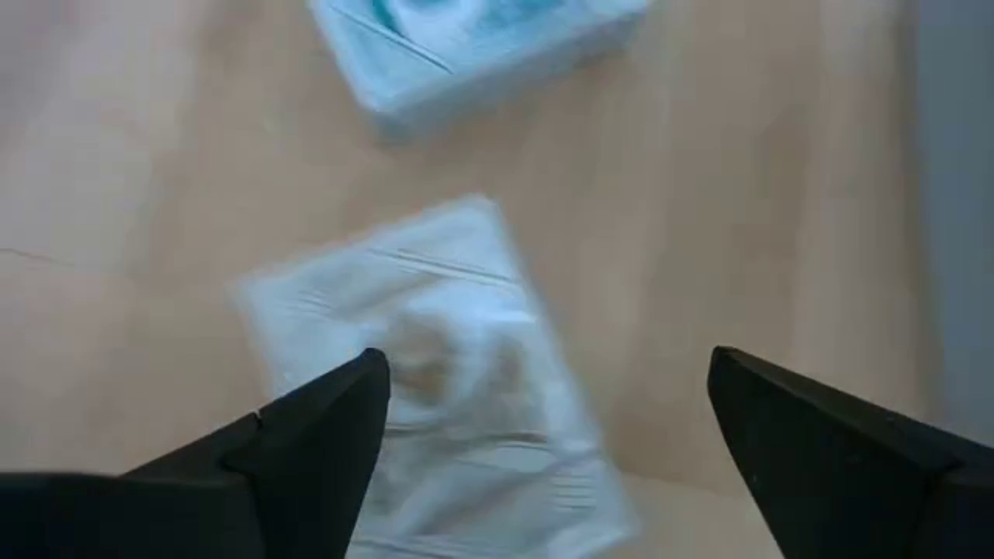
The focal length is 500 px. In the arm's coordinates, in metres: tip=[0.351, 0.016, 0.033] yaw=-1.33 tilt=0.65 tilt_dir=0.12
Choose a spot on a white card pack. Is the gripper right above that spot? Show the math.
White card pack: pixel (451, 374)
Where the gripper would land: (532, 380)
Offset right in the picture ≈ -0.020 m
Offset up in the picture ≈ 0.001 m
Picture right, in the arm's axes = (cos(yaw), sin(yaw)) = (cos(-1.33), sin(-1.33)) = (0.238, -0.971)
Picture up, in the arm's axes = (-sin(yaw), cos(yaw)) = (0.971, 0.238)
Move = offset right × picture right + offset up × picture up = -0.020 × (0.238, -0.971) + 0.001 × (0.971, 0.238) = (-0.004, 0.020) m
New position = tip + move = (0.351, 0.016) + (-0.004, 0.020) = (0.347, 0.036) m
Distance to move = √((-0.004)² + 0.020²) = 0.02040 m
Lined up (within 0.02 m)? 0.02040 ≥ 0.02, so no
